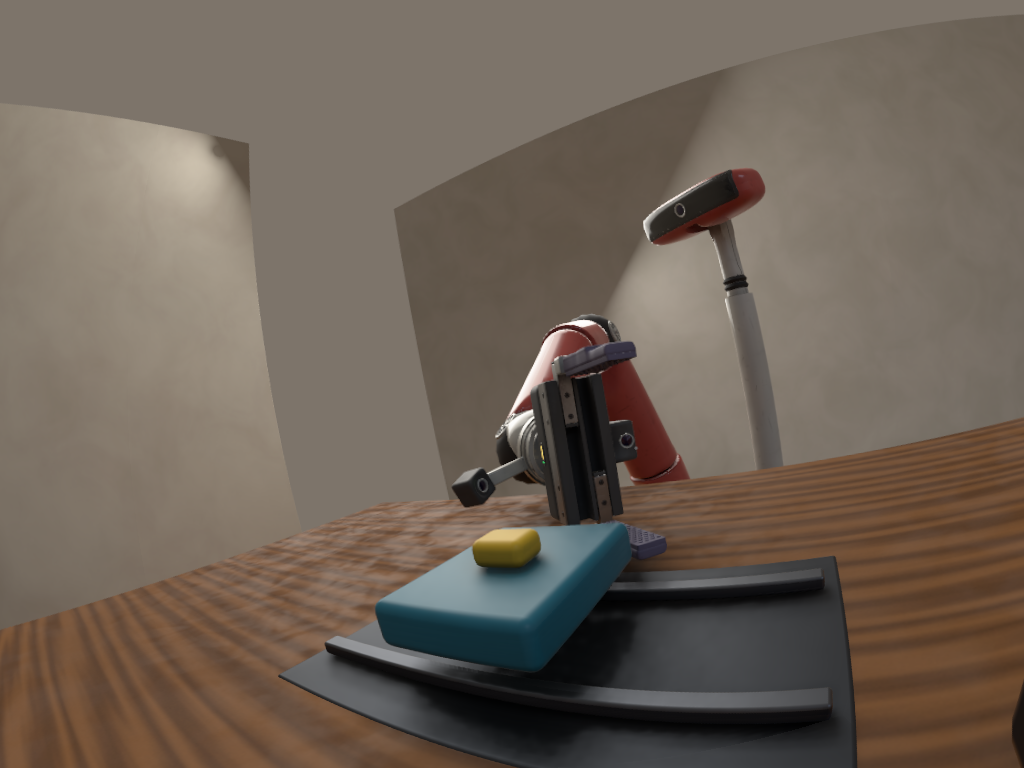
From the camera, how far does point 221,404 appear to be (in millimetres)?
2051

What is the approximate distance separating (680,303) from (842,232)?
1.092m

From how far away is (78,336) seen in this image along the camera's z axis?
1.471 meters

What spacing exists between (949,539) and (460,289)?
3.577 meters

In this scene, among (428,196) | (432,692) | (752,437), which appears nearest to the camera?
(432,692)

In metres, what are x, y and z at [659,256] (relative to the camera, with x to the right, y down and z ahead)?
(0.904, -0.781, 2.839)

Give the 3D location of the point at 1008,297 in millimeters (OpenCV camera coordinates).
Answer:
(2824, -492, 1724)

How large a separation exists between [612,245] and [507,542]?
2.990 m

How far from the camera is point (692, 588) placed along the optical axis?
0.771 feet

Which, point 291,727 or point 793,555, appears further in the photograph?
point 793,555

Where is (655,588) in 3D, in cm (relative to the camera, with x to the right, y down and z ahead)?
(7.9, 11.3, 24.7)

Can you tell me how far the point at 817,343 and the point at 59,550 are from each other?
149.13 inches

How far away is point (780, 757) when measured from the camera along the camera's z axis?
0.107 meters

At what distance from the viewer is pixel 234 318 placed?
2.179 meters

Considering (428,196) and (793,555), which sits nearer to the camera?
(793,555)

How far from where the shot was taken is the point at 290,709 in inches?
7.40

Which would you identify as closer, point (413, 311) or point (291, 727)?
point (291, 727)

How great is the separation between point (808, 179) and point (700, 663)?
2.989 m

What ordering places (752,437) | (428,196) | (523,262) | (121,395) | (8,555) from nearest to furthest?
(752,437) < (8,555) < (121,395) < (523,262) < (428,196)

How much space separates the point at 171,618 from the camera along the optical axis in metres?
0.314

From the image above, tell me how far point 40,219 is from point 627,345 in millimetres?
2421

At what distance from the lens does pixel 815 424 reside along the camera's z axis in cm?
244.4

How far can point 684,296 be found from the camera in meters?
2.787
